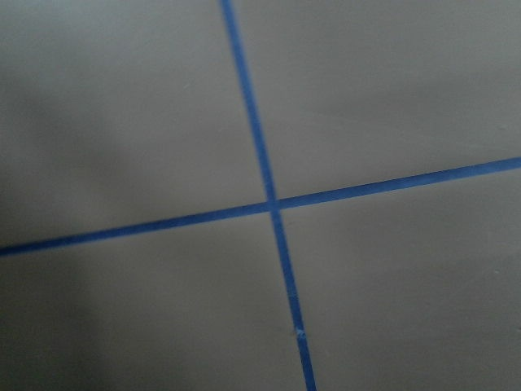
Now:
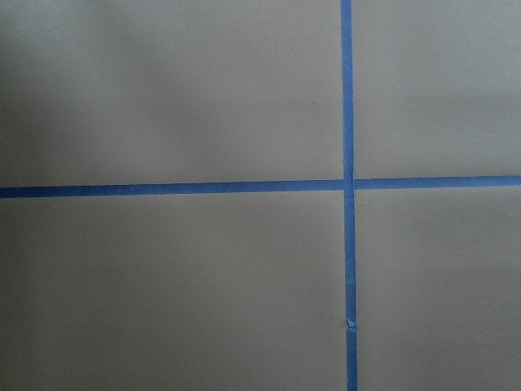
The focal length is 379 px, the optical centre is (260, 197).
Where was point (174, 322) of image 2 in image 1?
[166, 342]
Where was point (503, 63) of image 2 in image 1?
[508, 22]
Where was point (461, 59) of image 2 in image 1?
[456, 25]
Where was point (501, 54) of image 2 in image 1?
[504, 12]
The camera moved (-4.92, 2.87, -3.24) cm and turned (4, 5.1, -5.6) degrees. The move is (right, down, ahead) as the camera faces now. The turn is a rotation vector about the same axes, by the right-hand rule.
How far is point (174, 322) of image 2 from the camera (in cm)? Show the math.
In image 1: (166, 342)
Lens distortion: small
Without the rotation = (166, 342) rotated by (-4, -5.1, 5.6) degrees = (110, 366)
Parallax in x = 110 - 174 = -64 px
Pixels from centre = 110 - 260 = -150 px
Depth = (focal length * move right - pixels from centre * move ahead) / parallax = (379 * (-4.92) - (-150) * (-3.24)) / (-64) = (-1864.68 - 486) / (-64) = -2350.68 / (-64) = 36.7 cm
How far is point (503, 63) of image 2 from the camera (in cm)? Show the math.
In image 1: (508, 22)
Lens distortion: small
Without the rotation = (508, 22) rotated by (-4, -5.1, 5.6) degrees = (470, 82)
Parallax in x = 470 - 503 = -33 px
Pixels from centre = 470 - 260 = 210 px
Depth = (focal length * move right - pixels from centre * move ahead) / parallax = (379 * (-4.92) - 210 * (-3.24)) / (-33) = (-1864.68 - (-680.4)) / (-33) = -1184.28 / (-33) = 35.9 cm
